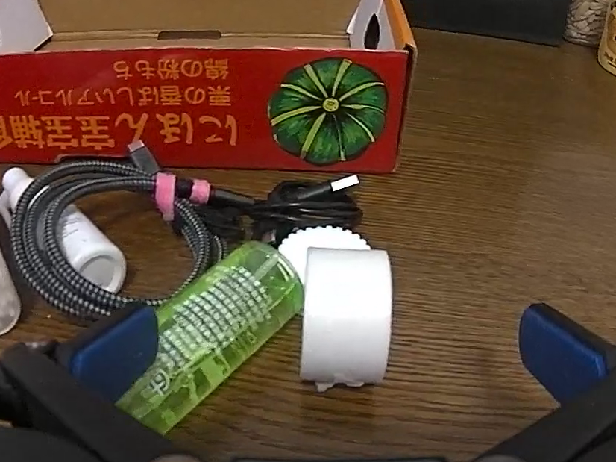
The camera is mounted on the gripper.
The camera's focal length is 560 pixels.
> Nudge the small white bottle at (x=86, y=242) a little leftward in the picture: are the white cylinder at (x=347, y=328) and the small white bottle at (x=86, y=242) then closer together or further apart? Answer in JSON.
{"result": "further apart"}
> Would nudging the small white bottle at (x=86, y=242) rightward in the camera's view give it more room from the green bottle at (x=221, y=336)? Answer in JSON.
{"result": "no"}
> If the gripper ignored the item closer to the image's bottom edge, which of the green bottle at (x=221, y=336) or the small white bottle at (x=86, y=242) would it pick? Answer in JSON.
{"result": "the small white bottle"}
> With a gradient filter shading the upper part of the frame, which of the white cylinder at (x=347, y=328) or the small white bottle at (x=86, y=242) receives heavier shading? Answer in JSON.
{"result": "the small white bottle"}
